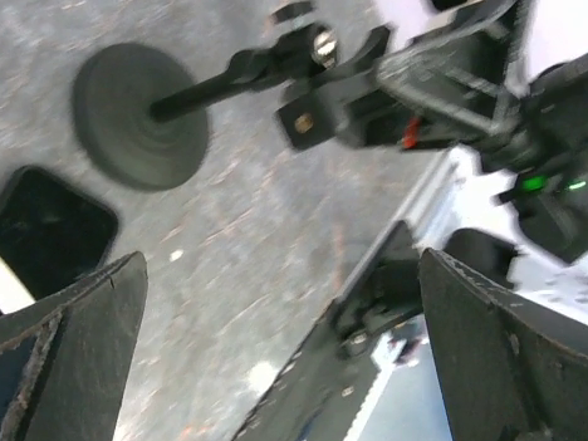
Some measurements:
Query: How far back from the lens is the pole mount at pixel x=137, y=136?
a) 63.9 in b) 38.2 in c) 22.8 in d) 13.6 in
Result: d
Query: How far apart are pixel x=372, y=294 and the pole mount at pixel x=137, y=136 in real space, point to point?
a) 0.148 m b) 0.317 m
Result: b
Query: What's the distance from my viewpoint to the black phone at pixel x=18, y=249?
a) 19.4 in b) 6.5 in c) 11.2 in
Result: c
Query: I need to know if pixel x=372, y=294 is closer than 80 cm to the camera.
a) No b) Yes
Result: b
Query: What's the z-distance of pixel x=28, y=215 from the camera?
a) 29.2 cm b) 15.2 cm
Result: a
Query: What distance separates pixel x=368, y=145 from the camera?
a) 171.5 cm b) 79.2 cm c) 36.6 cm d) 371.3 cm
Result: c
